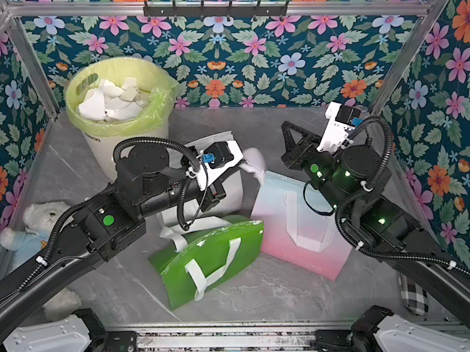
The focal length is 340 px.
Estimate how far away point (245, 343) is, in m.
0.762
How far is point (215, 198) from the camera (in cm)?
52.1
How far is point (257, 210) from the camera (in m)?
0.798
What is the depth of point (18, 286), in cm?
41.9
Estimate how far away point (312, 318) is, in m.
0.805
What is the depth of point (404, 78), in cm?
110.6
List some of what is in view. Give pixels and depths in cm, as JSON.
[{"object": "torn paper pieces in bin", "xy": [125, 101], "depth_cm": 90.7}, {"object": "black hook rack", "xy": [199, 12], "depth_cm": 93.8}]
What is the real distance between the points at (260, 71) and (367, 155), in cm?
69.3
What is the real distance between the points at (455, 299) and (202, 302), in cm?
53.5
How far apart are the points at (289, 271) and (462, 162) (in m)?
0.534
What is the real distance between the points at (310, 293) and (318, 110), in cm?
65.7
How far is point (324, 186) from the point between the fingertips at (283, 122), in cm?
16.3
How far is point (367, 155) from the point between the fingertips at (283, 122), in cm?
20.1
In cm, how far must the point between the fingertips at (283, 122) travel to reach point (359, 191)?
23.0
